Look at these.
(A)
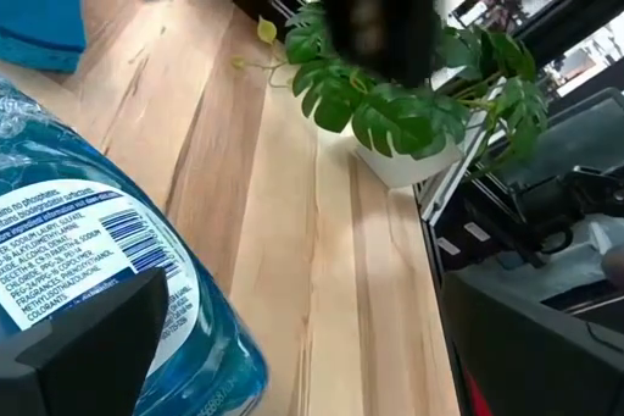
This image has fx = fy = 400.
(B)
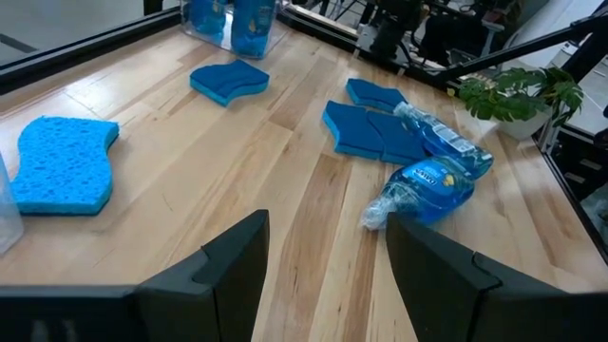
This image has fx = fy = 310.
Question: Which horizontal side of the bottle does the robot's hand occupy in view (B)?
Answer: Left

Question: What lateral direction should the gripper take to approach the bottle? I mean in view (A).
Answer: Left

